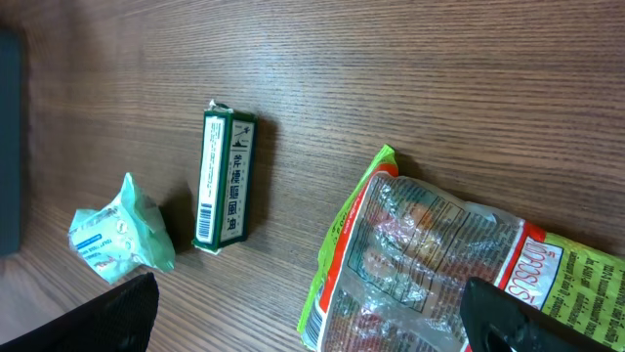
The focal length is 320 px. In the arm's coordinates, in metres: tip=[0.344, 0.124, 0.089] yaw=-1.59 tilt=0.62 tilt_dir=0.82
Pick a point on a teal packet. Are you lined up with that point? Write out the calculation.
Teal packet: pixel (120, 240)
Where the gripper would land if lowered straight down: (372, 245)
Gap right in the picture ≈ -0.204 m
Gap up in the picture ≈ -0.022 m
Picture right, in the arm's axes = (cos(yaw), sin(yaw)) = (cos(-1.59), sin(-1.59)) = (-0.019, -1.000)
Picture up, in the arm's axes = (-sin(yaw), cos(yaw)) = (1.000, -0.019)
Move = gap right × picture right + gap up × picture up = -0.204 × (-0.019, -1.000) + (-0.022) × (1.000, -0.019) = (-0.018, 0.204) m
New position = tip + move = (0.344, 0.124) + (-0.018, 0.204) = (0.326, 0.328) m
Length of the move = √((-0.018)² + 0.204²) = 0.205 m
Lined up (within 0.02 m)? 0.205 ≥ 0.02, so no
